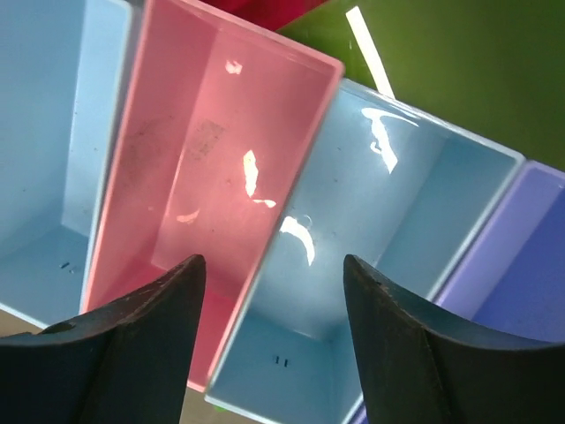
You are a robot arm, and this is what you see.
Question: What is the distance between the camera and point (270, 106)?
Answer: 196 mm.

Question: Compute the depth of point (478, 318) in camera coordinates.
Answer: 222 mm.

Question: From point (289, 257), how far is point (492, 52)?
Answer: 164 mm.

